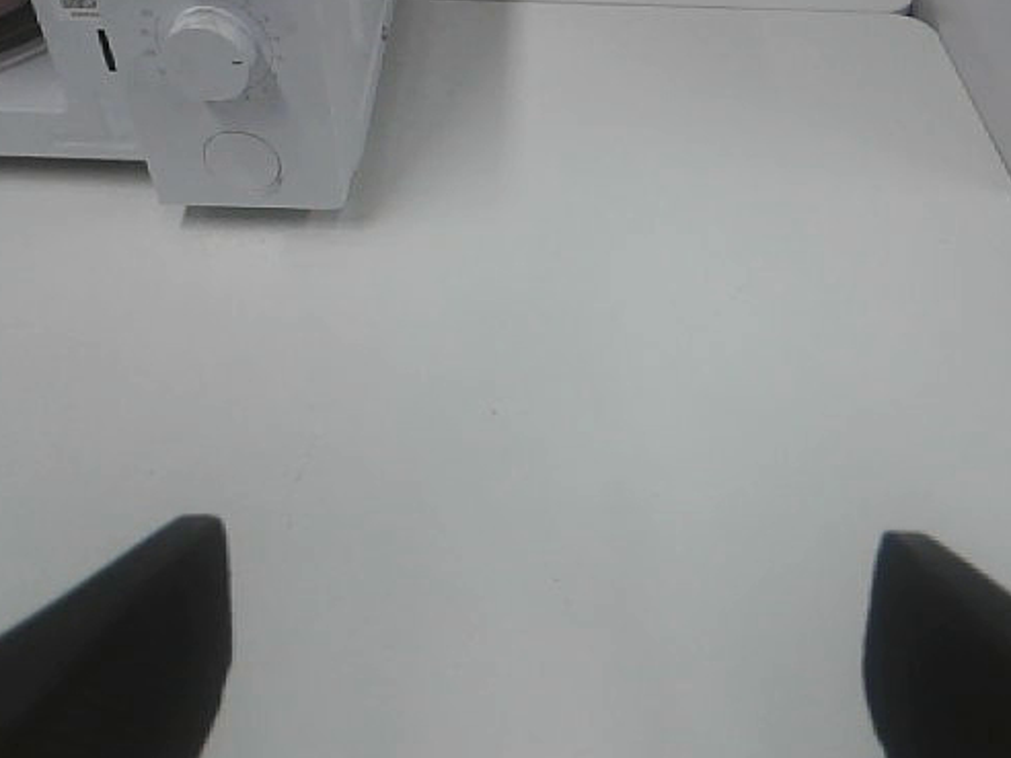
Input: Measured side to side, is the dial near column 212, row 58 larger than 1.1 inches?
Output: yes
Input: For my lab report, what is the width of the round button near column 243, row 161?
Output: 1.4 inches
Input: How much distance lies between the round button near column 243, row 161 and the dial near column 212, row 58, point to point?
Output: 2.6 inches
